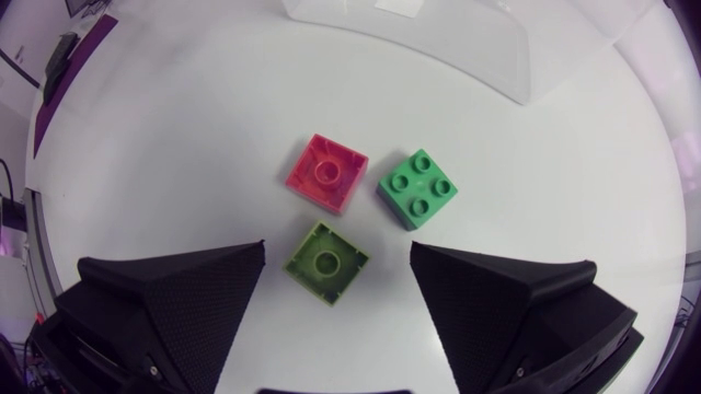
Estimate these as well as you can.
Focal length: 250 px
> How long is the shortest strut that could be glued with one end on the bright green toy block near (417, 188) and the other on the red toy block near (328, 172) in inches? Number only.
0.4
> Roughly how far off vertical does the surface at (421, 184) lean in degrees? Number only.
88
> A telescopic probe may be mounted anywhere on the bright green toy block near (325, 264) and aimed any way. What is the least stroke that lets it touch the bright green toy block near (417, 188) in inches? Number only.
0.9
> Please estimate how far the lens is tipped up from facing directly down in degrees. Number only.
12
